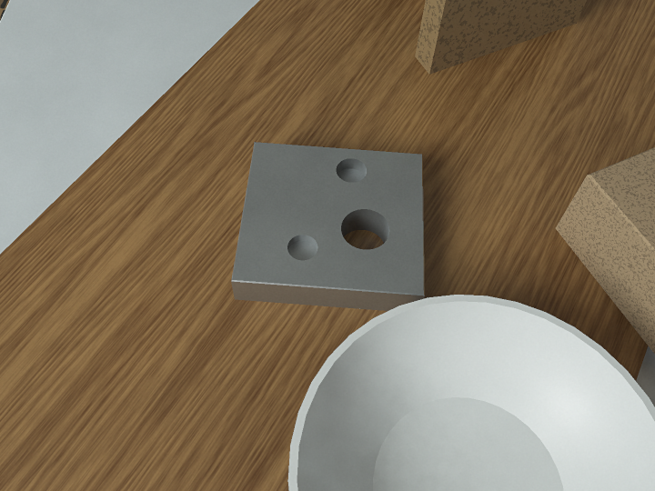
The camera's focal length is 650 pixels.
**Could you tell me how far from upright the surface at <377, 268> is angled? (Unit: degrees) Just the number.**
90

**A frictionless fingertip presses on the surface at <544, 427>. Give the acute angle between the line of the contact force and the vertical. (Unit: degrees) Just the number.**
32

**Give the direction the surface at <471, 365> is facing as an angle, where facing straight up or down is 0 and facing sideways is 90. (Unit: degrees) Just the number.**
40

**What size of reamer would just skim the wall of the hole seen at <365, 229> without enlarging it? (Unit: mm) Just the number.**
22

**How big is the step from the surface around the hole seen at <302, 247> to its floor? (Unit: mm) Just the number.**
5

